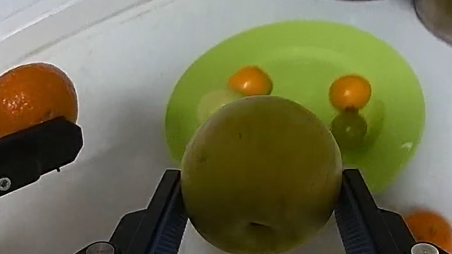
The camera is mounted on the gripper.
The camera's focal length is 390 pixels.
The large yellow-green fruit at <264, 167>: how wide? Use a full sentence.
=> The large yellow-green fruit at <264, 167> measures 4.4 cm across.
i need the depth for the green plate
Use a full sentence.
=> The green plate lies at roughly 38.2 cm from the camera.
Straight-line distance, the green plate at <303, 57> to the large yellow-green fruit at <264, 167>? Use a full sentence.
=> The large yellow-green fruit at <264, 167> lies at a distance from the green plate at <303, 57> of about 29.2 cm.
